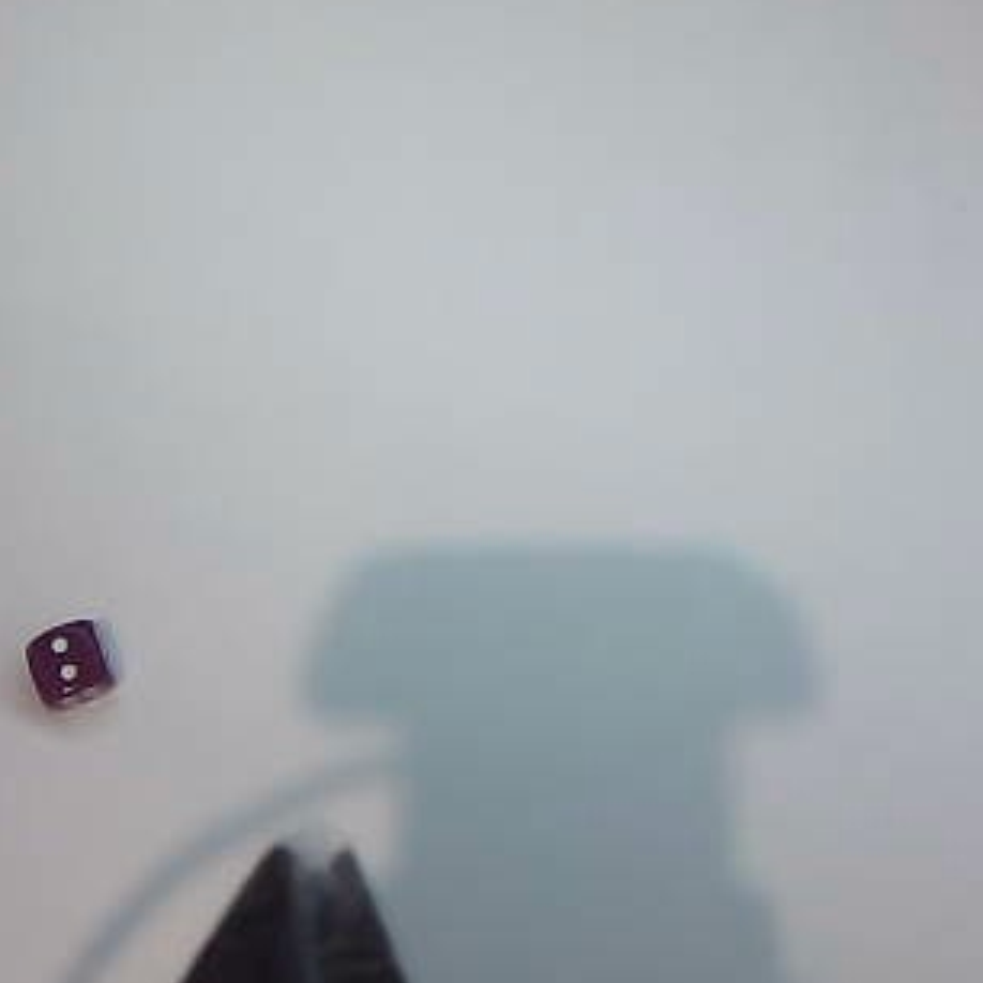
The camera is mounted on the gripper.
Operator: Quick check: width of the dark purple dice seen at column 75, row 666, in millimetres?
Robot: Somewhere near 15 millimetres.
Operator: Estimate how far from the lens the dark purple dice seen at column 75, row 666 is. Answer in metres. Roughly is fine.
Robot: 0.25 metres, roughly.
